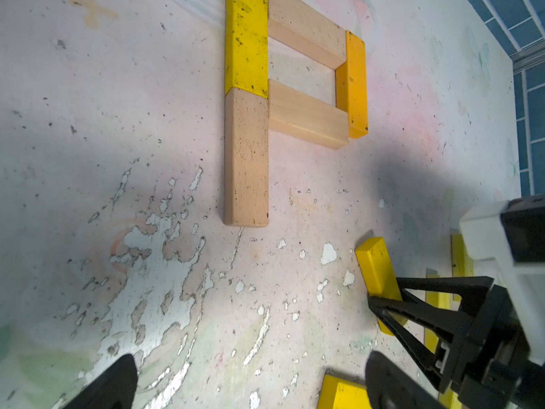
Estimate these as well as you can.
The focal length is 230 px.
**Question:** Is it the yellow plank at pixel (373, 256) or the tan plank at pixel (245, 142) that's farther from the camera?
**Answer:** The yellow plank

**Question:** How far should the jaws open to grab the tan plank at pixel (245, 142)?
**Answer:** ~3.1 centimetres

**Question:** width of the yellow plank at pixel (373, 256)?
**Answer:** ~3.1 centimetres

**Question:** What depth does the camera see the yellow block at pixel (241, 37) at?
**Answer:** ~16.6 centimetres

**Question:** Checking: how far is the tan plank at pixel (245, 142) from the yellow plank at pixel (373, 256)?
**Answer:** ~15.7 centimetres

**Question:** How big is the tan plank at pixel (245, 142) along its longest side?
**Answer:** ~9.0 centimetres

